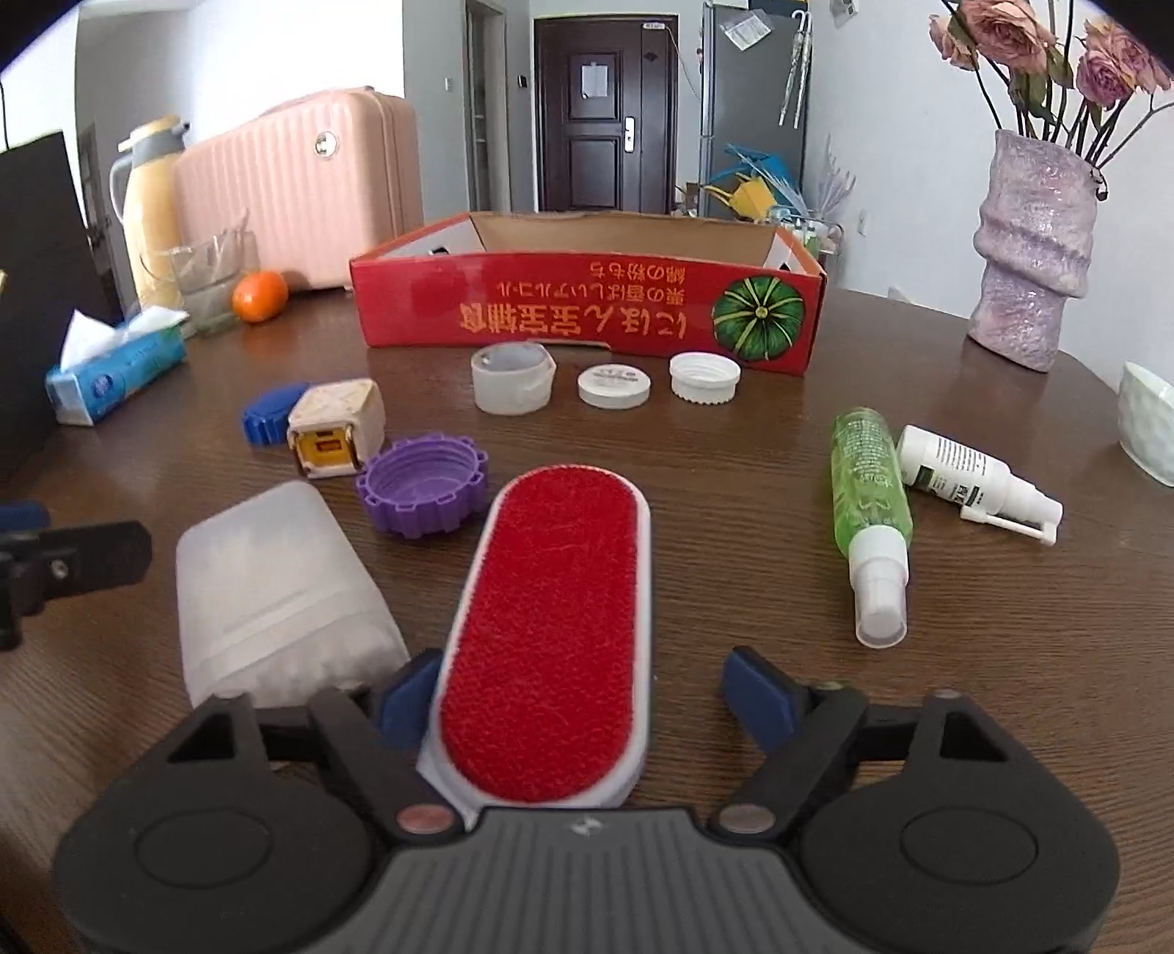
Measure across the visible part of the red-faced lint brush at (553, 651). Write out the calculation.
True size ≈ 5.1 cm
Endpoints: (452, 626), (651, 676)
Apparent size = sqrt((651 - 452)^2 + (676 - 626)^2) = 205 px
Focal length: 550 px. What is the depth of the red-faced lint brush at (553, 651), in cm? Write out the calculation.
Depth = focal length * true size / apparent size = 550 * 5.1 / 205 = 13.7 cm
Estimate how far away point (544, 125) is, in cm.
368.2
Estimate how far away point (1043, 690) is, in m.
0.14
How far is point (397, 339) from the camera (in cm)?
37.3
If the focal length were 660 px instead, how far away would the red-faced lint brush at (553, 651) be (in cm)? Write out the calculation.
Depth = focal length * true size / apparent size = 660 * 5.1 / 205 = 16.4 cm
